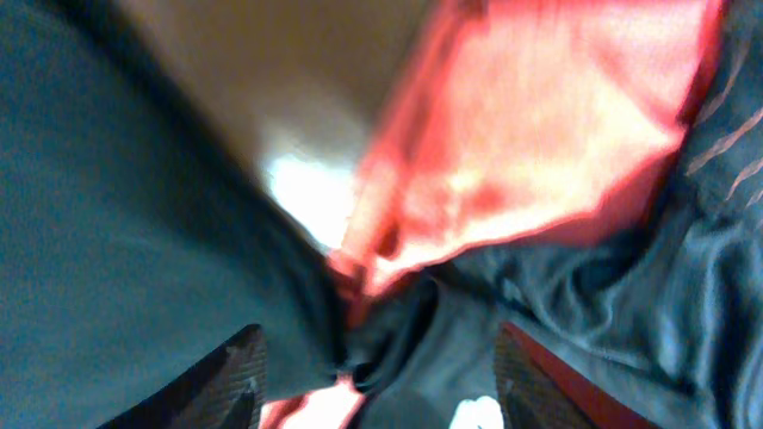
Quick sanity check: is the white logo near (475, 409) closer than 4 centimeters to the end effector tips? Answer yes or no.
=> no
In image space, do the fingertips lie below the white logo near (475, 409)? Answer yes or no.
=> no
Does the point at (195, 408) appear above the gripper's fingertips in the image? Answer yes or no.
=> no
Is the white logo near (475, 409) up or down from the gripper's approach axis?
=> down
